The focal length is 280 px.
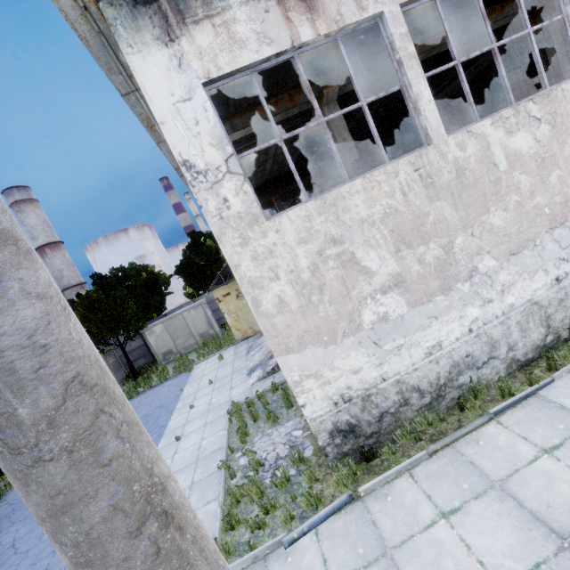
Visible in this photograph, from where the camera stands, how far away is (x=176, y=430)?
11.4 meters

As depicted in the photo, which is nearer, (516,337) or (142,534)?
(142,534)

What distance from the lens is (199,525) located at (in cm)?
120

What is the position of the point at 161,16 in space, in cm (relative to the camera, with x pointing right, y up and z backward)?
(-210, 457, -486)

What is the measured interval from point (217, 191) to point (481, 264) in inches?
223

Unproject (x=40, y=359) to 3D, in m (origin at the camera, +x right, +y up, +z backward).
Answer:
(-0.78, -0.24, -0.91)

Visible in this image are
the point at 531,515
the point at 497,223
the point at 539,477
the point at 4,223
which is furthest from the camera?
the point at 497,223

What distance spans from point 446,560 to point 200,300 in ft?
76.8

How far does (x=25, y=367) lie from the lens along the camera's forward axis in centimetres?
88

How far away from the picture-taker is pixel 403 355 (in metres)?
6.00

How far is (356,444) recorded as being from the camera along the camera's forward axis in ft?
19.7

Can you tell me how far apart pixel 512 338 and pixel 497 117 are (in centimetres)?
476

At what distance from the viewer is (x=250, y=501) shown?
6316 millimetres

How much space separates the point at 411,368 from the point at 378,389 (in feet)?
2.71

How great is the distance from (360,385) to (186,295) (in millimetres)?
34116

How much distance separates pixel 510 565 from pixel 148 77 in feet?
29.2

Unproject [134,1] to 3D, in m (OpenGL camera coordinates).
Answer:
(-2.52, 4.75, -4.78)

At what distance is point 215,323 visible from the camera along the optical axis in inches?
1020

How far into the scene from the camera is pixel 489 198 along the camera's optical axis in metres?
6.03

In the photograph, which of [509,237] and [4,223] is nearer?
[4,223]

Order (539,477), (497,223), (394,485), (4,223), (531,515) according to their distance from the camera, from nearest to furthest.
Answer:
(4,223) → (531,515) → (539,477) → (394,485) → (497,223)

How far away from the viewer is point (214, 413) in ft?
37.2

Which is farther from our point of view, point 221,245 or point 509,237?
point 509,237
